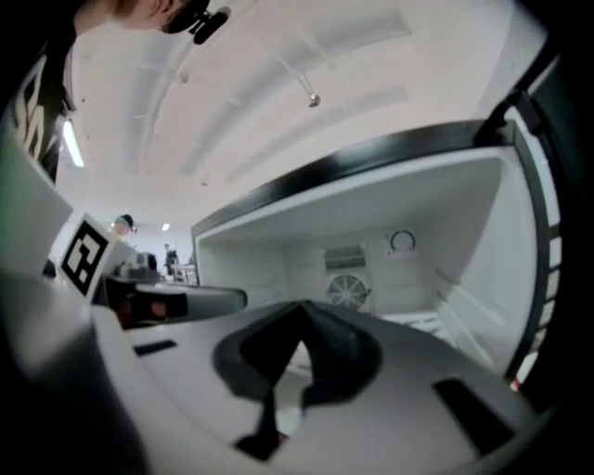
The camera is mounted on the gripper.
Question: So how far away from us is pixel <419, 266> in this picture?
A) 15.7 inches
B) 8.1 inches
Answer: B

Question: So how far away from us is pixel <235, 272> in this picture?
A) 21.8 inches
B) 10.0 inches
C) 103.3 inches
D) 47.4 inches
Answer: B

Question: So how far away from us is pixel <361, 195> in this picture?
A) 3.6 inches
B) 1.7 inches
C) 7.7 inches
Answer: A

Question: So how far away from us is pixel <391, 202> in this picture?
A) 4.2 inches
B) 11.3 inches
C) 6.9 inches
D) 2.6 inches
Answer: A

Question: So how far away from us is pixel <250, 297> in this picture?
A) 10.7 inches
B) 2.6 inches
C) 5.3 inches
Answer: A

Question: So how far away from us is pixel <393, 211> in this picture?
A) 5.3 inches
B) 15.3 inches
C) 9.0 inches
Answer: A

